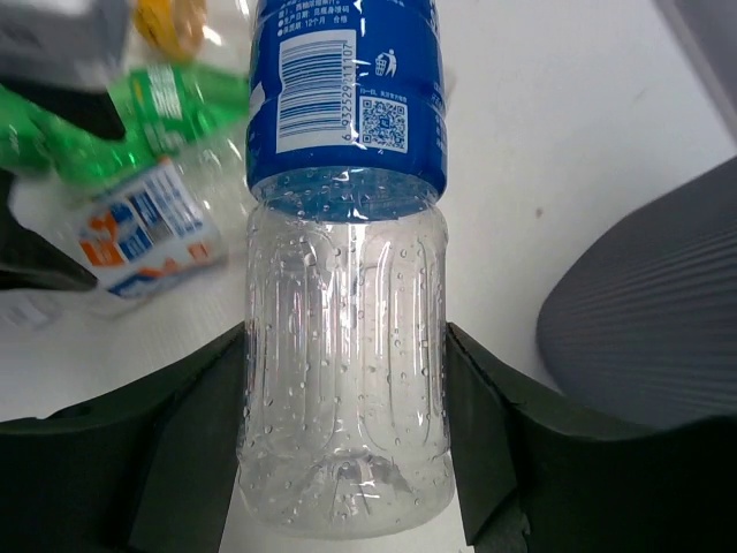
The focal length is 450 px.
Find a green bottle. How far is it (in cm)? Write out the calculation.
Position in the image: (169, 104)
Edge pixels: (54, 163), (230, 74)
Apparent span = √((230 − 54)² + (163 − 74)²) = 197 px
Real span ≈ 13.0 cm
Depth = focal length × real span / apparent span = 450 × 13.0 / 197 = 29.7 cm
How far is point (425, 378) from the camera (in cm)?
12.3
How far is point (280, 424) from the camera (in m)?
0.115
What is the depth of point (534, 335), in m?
0.352
